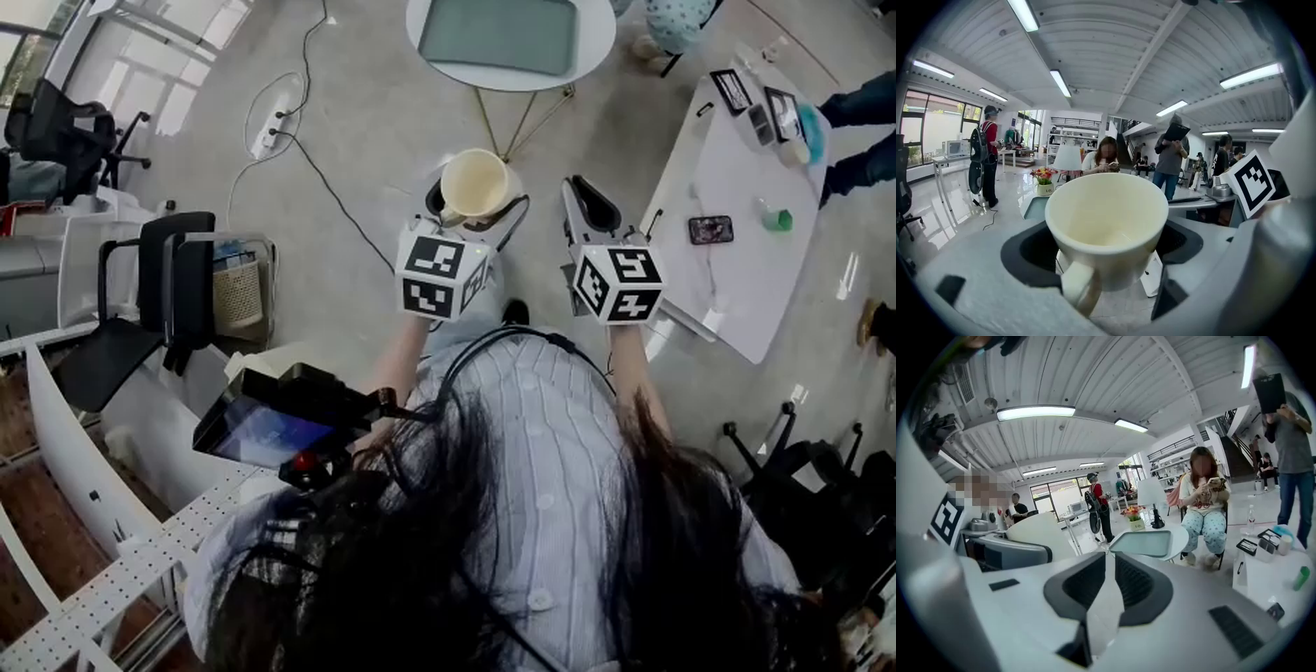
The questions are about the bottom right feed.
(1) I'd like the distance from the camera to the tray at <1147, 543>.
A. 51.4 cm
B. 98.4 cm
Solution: A
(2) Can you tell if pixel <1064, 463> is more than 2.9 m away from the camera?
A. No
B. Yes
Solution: B
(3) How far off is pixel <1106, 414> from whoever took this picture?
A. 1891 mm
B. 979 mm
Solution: A
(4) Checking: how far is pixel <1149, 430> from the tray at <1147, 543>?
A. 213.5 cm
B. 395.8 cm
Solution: B
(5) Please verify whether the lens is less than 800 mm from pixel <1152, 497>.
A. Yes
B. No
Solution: A
